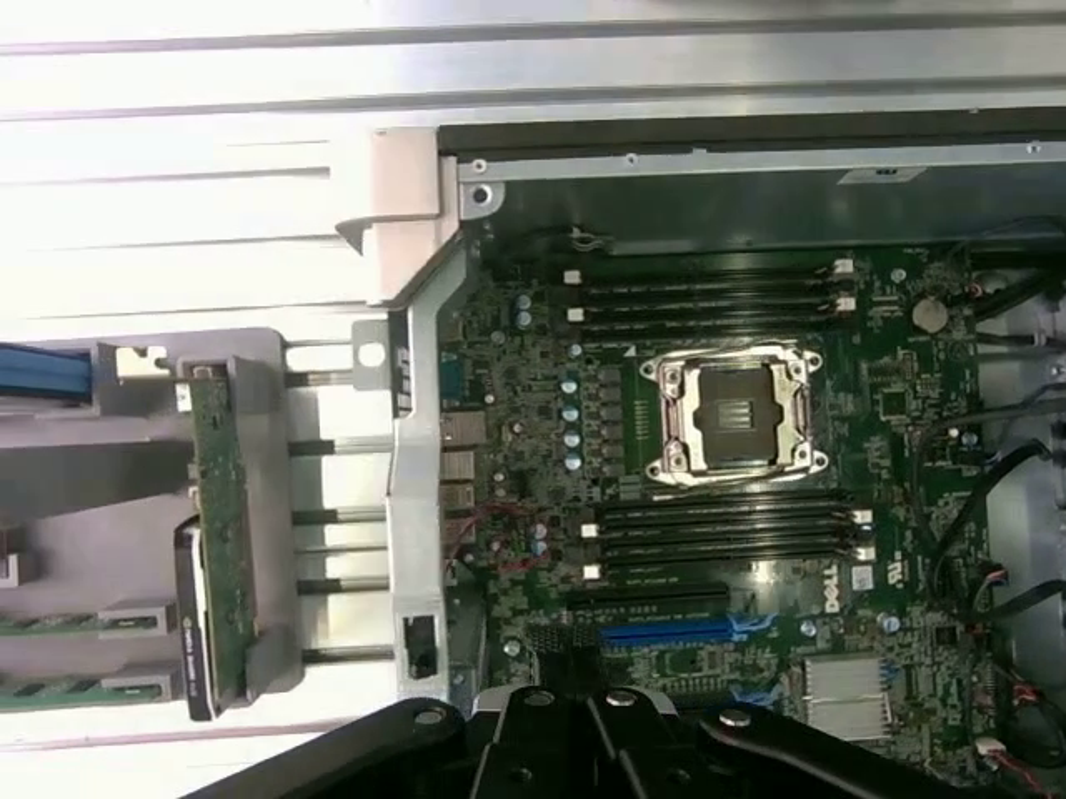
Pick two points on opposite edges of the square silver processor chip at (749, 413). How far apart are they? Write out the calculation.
Real size ≈ 8.2 cm
Edge pixels: (661, 420), (807, 410)
Apparent size = √((807 − 661)² + (420 − 410)²) = 146 px
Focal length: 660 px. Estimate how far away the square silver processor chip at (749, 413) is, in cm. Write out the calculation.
Depth = focal length × real size / apparent size = 660 × 8.2 / 146 = 37.1 cm
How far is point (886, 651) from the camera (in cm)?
36.3
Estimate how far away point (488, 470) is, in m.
0.358
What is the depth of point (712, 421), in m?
0.360
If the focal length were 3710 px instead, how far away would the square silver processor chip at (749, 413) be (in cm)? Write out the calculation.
Depth = focal length × real size / apparent size = 3710 × 8.2 / 146 = 208.4 cm
